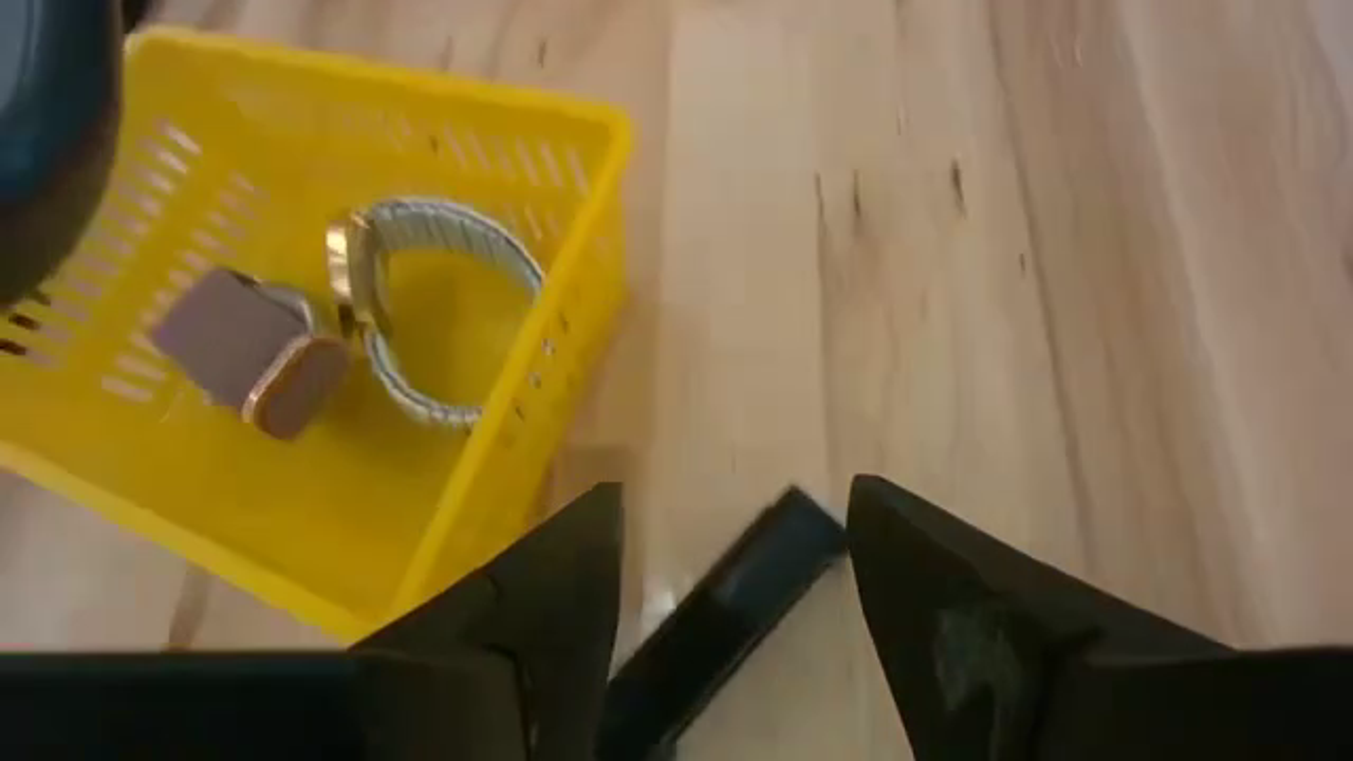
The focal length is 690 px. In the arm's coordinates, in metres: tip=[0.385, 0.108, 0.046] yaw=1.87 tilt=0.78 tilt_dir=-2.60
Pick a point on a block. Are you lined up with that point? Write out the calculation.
Block: at (730, 603)
Spot straight below the gripper: (775, 551)
Error right in the image ≈ -0.011 m
Error up in the image ≈ -0.010 m
Image right, in the arm's axes = (cos(yaw), sin(yaw)) = (cos(1.87), sin(1.87)) = (-0.295, 0.956)
Image up, in the arm's axes = (-sin(yaw), cos(yaw)) = (-0.956, -0.295)
Move = error right × image right + error up × image up = -0.011 × (-0.295, 0.956) + (-0.010) × (-0.956, -0.295) = (0.013, -0.008) m
Target = tip + move = (0.385, 0.108) + (0.013, -0.008) = (0.398, 0.100) m
Distance to move = √(0.013² + (-0.008)²) = 0.015 m
Lined up (within 0.02 m)? 0.015 < 0.02, so yes
